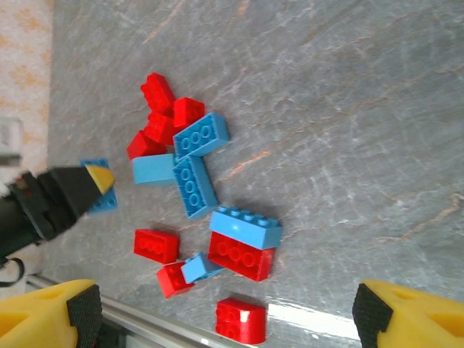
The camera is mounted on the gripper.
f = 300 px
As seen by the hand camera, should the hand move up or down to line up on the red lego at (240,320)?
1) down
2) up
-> 1
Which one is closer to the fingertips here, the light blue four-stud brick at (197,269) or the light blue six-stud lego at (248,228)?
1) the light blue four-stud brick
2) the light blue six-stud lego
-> 2
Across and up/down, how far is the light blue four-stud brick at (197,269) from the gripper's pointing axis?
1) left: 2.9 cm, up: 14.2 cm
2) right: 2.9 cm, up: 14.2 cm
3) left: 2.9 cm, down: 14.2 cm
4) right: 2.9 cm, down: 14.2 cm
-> 3
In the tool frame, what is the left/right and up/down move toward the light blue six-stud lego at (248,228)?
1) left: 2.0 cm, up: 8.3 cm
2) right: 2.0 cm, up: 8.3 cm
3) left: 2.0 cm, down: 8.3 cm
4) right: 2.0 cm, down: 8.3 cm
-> 4
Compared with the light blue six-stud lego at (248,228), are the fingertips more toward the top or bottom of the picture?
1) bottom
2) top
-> 1
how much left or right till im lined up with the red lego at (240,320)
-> Right: 1.4 cm.
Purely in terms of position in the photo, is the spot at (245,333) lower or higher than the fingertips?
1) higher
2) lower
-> 2
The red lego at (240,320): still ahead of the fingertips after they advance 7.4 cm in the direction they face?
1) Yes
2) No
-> 1
